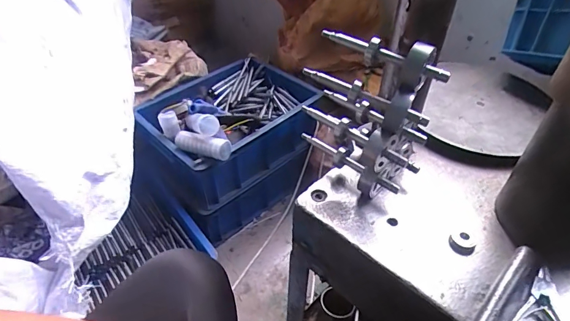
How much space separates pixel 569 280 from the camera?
0.439 metres

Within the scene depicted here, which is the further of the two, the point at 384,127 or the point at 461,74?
the point at 461,74

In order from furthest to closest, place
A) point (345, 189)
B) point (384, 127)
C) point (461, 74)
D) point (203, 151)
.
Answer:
point (203, 151) → point (461, 74) → point (345, 189) → point (384, 127)

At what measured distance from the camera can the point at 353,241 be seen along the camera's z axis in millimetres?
472

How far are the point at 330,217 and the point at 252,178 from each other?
48.8cm

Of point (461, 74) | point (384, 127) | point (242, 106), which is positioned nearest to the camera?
point (384, 127)

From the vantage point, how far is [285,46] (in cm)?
117.5

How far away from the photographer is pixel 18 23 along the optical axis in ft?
2.475

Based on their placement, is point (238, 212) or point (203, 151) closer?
point (203, 151)

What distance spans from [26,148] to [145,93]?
32.1 centimetres

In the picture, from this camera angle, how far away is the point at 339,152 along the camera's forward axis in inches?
21.09

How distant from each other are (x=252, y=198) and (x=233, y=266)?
0.177 m

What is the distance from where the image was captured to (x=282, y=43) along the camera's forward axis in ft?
4.131

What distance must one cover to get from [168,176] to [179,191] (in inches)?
2.43

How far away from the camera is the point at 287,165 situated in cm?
104.4

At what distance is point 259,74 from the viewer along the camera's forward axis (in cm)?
113.3

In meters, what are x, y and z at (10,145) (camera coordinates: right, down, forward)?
(-0.671, -0.037, 0.937)

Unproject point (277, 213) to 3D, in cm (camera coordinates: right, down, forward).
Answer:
(-2.2, 15.0, 108.5)

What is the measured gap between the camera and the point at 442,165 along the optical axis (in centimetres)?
57.6

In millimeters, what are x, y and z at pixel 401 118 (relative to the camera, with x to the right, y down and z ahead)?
(135, -49, 446)

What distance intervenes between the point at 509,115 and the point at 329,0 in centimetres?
58.0

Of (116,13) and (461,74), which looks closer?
(461,74)

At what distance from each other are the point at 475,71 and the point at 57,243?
80.1 cm
